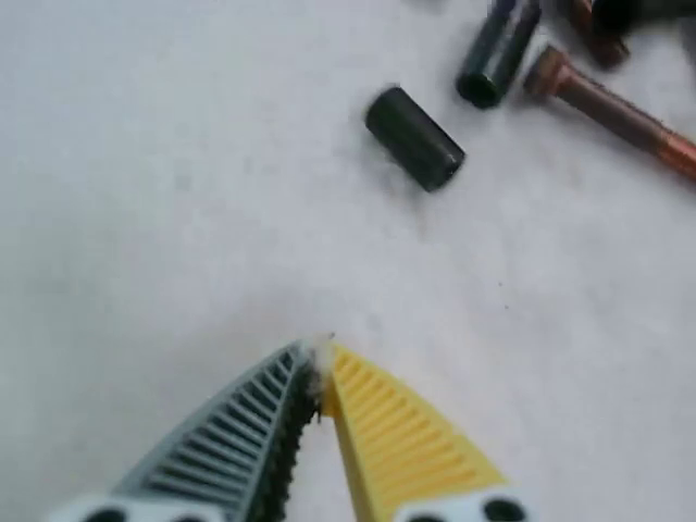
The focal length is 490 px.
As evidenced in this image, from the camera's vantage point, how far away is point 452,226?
0.554ft

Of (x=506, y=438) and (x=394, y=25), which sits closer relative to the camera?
(x=506, y=438)

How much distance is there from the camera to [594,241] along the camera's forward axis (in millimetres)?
162

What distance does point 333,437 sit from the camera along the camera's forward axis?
156mm

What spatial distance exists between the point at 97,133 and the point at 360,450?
17.1 cm

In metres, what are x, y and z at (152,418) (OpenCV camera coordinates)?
(-0.065, 0.051, 0.164)

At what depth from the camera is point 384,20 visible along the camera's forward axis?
0.192 meters

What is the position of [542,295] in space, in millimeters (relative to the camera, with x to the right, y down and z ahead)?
(63, 10, 160)

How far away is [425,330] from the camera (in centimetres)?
16.2

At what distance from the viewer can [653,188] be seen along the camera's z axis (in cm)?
16.5

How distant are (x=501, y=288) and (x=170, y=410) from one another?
11.7cm

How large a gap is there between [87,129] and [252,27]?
0.078 m

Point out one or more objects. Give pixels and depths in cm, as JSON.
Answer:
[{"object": "bolt", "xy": [610, 108], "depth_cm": 16.5}, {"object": "sleeve", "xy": [413, 139], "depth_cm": 16.4}]

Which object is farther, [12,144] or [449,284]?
[12,144]

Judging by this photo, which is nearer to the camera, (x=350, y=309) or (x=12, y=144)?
(x=350, y=309)

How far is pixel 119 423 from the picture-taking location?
6.49 inches

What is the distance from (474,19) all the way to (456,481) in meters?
0.169

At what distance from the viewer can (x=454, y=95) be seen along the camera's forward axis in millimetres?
181
